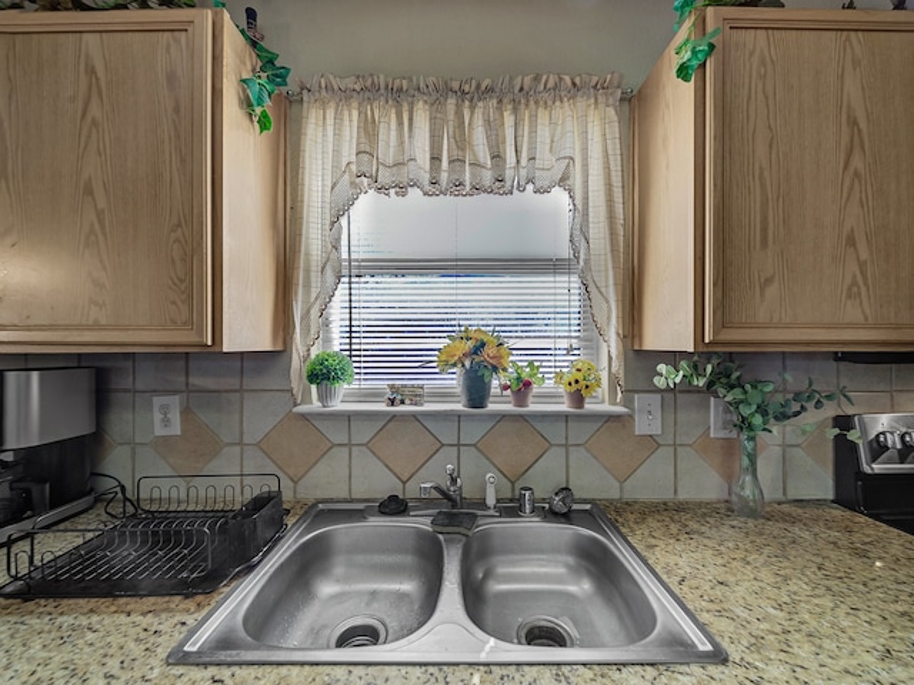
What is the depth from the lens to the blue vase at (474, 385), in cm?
139.0
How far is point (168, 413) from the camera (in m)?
1.43
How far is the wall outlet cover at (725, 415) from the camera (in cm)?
140.6
